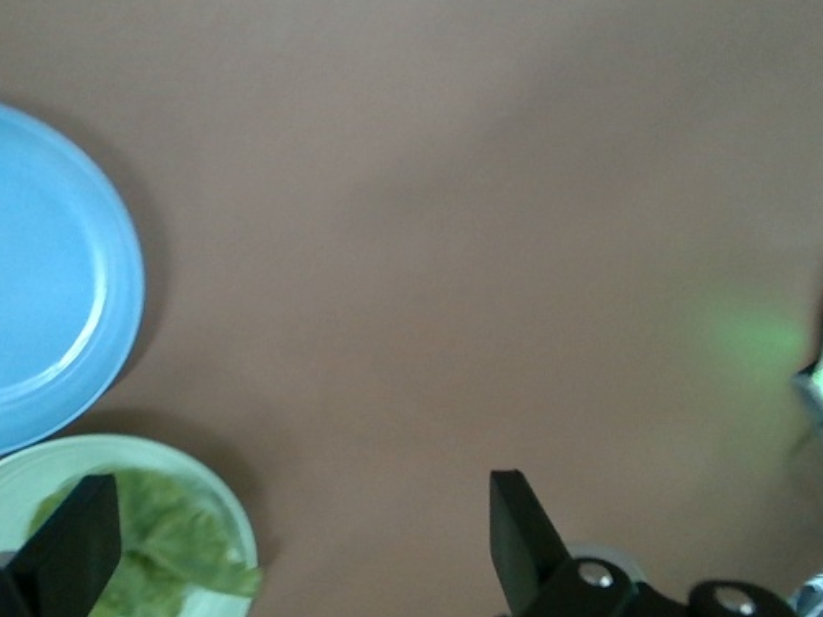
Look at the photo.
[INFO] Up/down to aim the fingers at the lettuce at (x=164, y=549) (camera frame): down
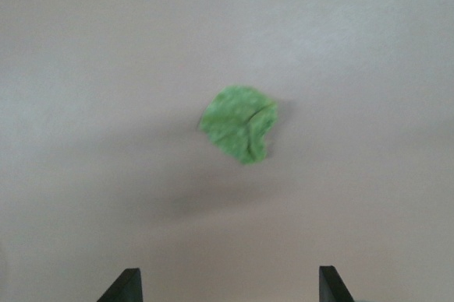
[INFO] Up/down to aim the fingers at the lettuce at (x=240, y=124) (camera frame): up
